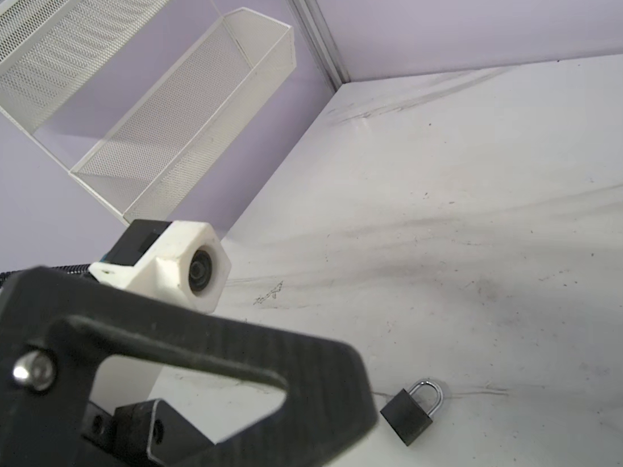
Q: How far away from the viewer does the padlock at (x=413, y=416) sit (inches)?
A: Depth: 12.5in.
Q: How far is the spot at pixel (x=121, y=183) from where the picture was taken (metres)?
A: The spot at pixel (x=121, y=183) sits about 0.518m away.
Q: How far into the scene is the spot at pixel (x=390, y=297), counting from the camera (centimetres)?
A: Close to 40.9cm.
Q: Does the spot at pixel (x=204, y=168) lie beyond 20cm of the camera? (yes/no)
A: yes
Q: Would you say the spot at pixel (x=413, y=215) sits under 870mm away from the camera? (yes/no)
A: yes
